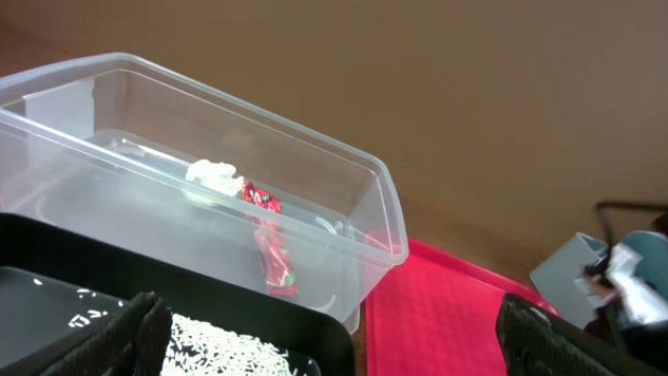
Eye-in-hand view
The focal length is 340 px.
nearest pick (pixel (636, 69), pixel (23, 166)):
Pixel (23, 166).
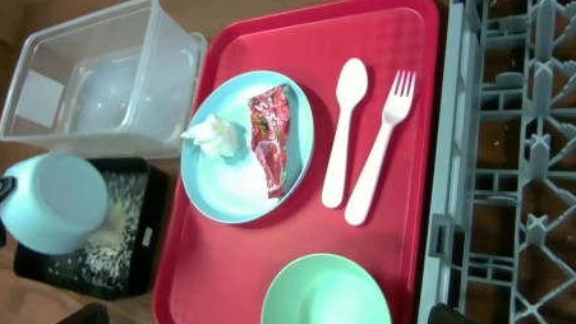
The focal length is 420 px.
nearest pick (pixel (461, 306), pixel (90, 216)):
Pixel (461, 306).
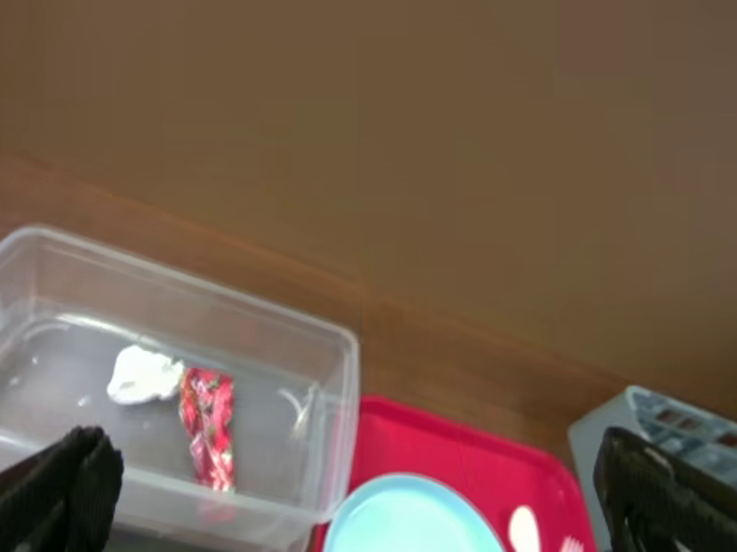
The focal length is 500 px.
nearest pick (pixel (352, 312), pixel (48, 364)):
Pixel (48, 364).
